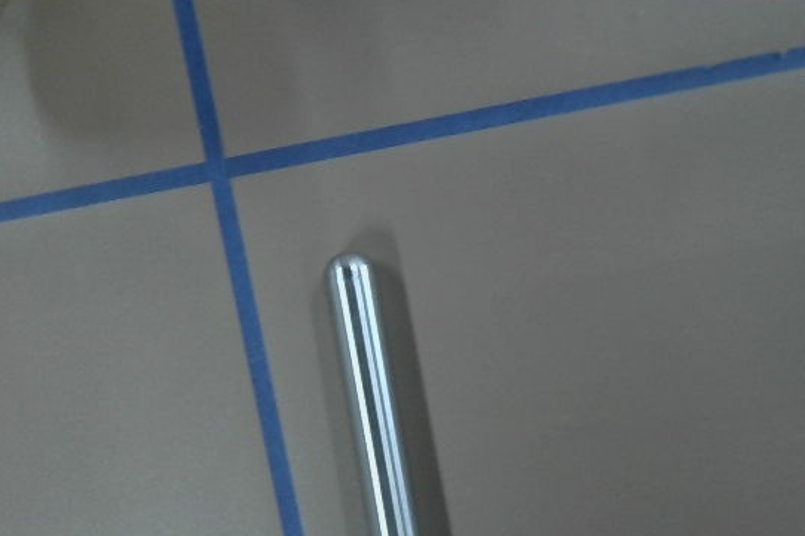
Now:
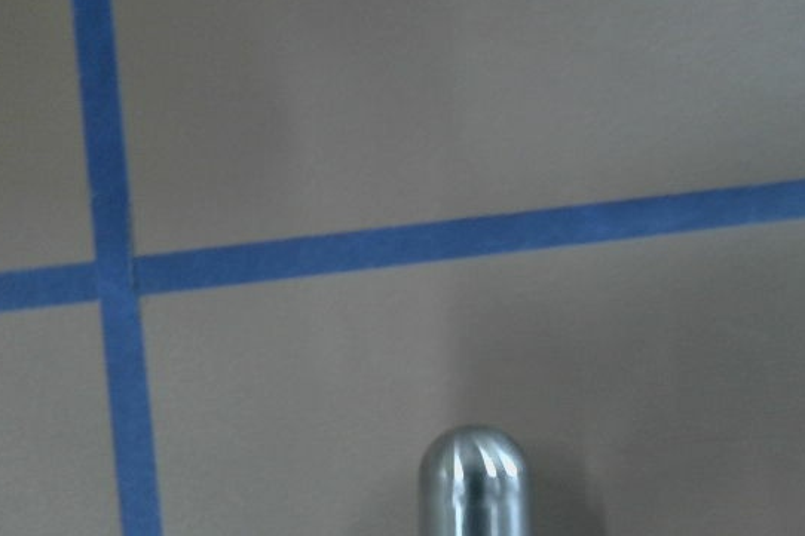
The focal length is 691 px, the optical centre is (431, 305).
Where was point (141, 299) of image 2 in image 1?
[231, 179]
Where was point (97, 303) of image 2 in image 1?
[209, 183]
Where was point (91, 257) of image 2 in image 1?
[203, 160]
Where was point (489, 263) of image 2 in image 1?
[409, 148]
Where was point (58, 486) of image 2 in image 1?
[199, 277]
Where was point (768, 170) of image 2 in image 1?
[557, 85]
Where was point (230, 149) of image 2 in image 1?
[269, 97]
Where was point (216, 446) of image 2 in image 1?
[275, 253]
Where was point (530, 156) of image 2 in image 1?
[427, 88]
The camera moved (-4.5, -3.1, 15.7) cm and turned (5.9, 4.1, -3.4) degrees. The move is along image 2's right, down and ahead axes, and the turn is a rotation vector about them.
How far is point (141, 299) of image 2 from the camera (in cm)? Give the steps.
Match in image 1: (231, 179)
Lens distortion: small
With the camera's turn undone = (231, 179) rotated by (-5.9, -4.1, 3.4) degrees = (185, 236)
Shift in y = 236 − 299 = -63 px
Pixels from centre = 236 − 305 = -69 px
Depth = (focal length × move down − pixels from centre × move ahead) / shift = (691 × (-3.1) − (-69) × 15.7) / (-63) = (-2142.1 − (-1083.3)) / (-63) = -1058.8 / (-63) = 16.8 cm
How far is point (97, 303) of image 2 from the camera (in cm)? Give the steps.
Match in image 1: (209, 183)
Lens distortion: small
With the camera's turn undone = (209, 183) rotated by (-5.9, -4.1, 3.4) degrees = (162, 239)
Shift in x = 162 − 97 = 65 px
Pixels from centre = 162 − 431 = -269 px
Depth = (focal length × move right − pixels from centre × move ahead) / shift = (691 × (-4.5) − (-269) × 15.7) / 65 = (-3109.5 − (-4223.3)) / 65 = 1113.8 / 65 = 17.1 cm
